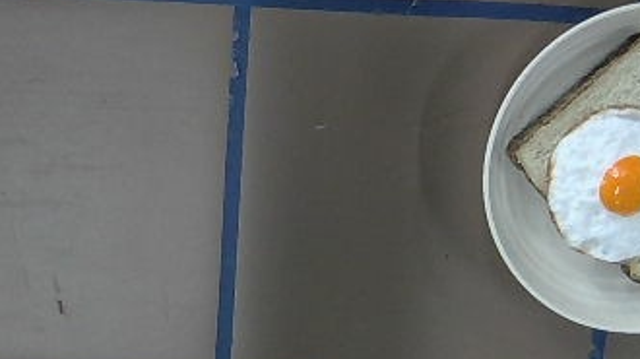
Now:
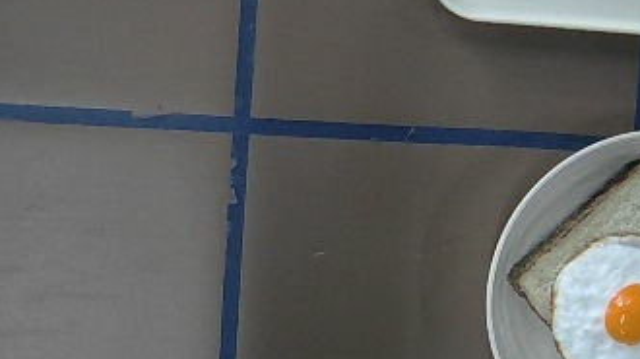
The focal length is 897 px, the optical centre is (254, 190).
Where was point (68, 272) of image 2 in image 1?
[73, 144]
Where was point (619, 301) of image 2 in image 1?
[615, 173]
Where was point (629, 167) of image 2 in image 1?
[631, 40]
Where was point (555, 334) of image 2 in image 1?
[551, 205]
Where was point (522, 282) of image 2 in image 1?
[520, 154]
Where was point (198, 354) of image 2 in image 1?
[202, 224]
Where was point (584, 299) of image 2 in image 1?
[581, 171]
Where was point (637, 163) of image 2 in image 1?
[639, 36]
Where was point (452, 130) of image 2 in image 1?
[455, 3]
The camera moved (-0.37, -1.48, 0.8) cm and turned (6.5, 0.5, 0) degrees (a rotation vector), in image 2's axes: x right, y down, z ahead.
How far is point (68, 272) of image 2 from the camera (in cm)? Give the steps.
Same point in image 1: (73, 144)
Lens distortion: small
Corrected for the turn = (73, 144) rotated by (-6.5, -0.5, 0) degrees = (65, 246)
Parallax in y = 246 − 272 = -26 px
Pixels from centre = 246 − 190 = 56 px
Depth = (focal length × move down − pixels from centre × move ahead) ÷ parallax = (897 × (-1.48) − 56 × 0.8) ÷ (-26) = (-1327.56 − 44.8) ÷ (-26) = -1372.36 ÷ (-26) = 52.8 cm
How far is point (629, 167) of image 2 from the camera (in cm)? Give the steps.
Same point in image 1: (631, 40)
Lens distortion: small
Corrected for the turn = (631, 40) rotated by (-6.5, -0.5, 0) degrees = (617, 143)
Parallax in y = 143 − 167 = -24 px
Pixels from centre = 143 − 190 = -47 px
Depth = (focal length × move down − pixels from centre × move ahead) ÷ parallax = (897 × (-1.48) − (-47) × 0.8) ÷ (-24) = (-1327.56 − (-37.6)) ÷ (-24) = -1289.96 ÷ (-24) = 53.7 cm
